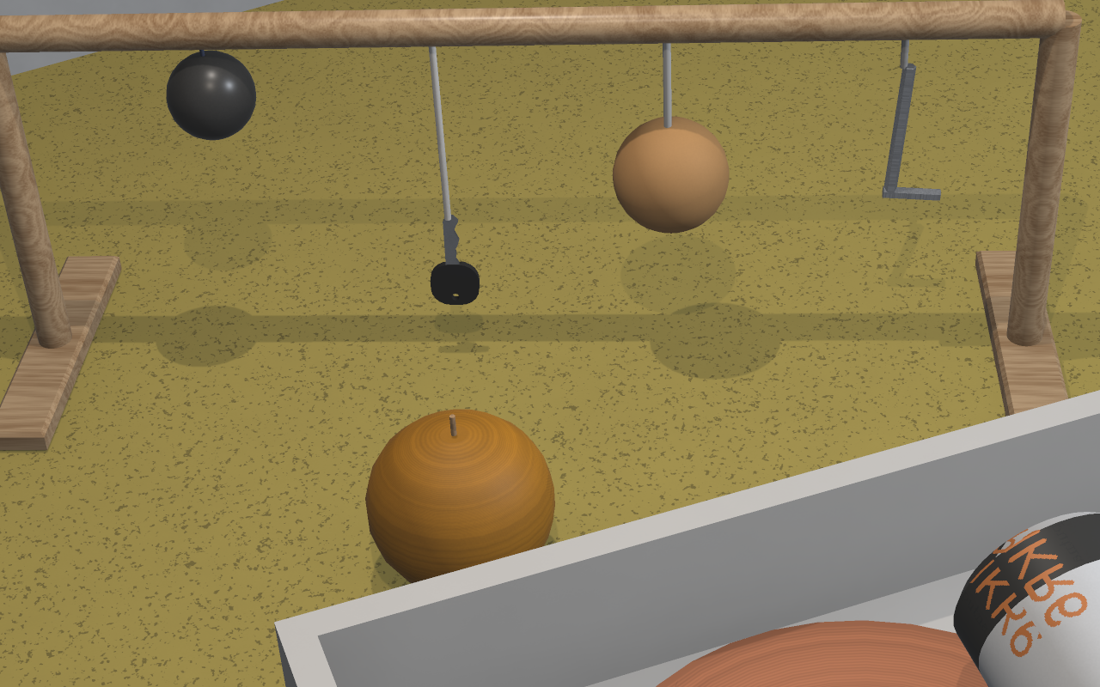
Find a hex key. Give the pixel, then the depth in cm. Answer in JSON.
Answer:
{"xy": [899, 142], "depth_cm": 94.3}

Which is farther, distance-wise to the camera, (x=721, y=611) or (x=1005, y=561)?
(x=721, y=611)

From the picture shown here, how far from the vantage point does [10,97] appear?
3.137 feet

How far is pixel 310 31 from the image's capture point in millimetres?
920

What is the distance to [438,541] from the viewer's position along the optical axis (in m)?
0.85

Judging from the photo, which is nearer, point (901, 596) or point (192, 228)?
point (901, 596)

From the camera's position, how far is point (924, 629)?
83.7 cm

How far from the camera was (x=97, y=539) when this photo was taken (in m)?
0.94

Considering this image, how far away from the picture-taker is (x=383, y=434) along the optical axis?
98.8 centimetres

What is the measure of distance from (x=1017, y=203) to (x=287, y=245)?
417 mm

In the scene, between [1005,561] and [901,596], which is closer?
[1005,561]

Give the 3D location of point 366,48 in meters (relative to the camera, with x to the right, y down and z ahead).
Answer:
(-0.122, -0.197, 1.319)

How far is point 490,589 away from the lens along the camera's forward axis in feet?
2.59

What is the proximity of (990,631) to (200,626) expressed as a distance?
0.35 m

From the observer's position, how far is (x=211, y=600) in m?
0.90

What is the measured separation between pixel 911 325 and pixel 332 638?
40.4 centimetres

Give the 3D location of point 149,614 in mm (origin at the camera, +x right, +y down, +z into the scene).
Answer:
(-181, 122, 892)

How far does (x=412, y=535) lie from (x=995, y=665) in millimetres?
254
